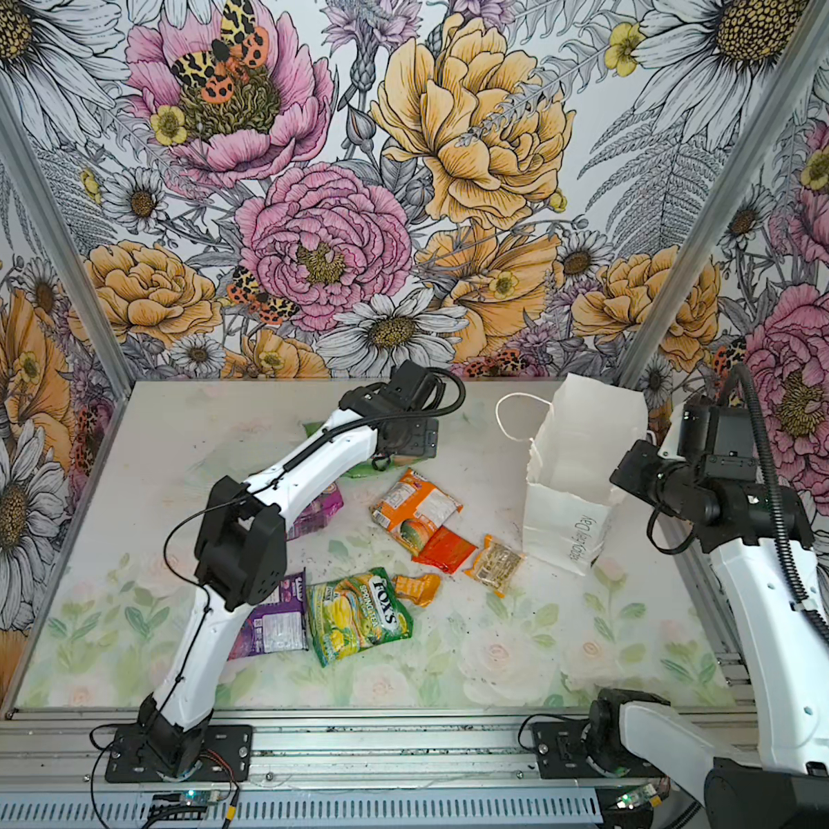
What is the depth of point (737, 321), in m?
0.93
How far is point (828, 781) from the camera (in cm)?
36.9
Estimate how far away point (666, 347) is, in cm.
113.2
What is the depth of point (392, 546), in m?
0.96
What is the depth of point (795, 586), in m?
0.43
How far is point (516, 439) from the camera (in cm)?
85.2
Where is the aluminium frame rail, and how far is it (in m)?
(324, 747), 0.770 m
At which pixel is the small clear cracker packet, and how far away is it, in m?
(494, 564), 0.933 m
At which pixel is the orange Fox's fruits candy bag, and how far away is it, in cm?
(413, 508), 98.1 cm
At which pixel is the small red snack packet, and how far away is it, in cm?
(444, 548), 94.3 cm
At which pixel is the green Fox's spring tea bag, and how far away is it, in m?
(346, 615), 0.852 m
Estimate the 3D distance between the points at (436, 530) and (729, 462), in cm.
51.4
